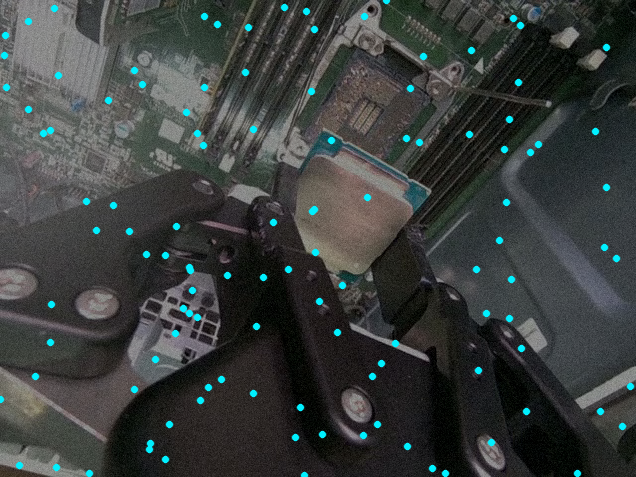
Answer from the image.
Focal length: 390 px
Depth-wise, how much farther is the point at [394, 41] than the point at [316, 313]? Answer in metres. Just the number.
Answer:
0.129
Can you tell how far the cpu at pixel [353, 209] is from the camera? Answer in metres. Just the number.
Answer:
0.144
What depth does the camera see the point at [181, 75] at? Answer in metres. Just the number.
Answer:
0.219
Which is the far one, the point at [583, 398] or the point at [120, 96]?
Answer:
point at [120, 96]
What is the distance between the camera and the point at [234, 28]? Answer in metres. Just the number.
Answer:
0.205
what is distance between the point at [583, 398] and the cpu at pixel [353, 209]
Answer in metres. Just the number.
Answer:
0.104
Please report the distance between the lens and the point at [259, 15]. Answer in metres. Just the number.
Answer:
0.199
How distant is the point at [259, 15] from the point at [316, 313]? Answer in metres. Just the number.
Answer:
0.180
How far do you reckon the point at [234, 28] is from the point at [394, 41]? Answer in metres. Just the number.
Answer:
0.084
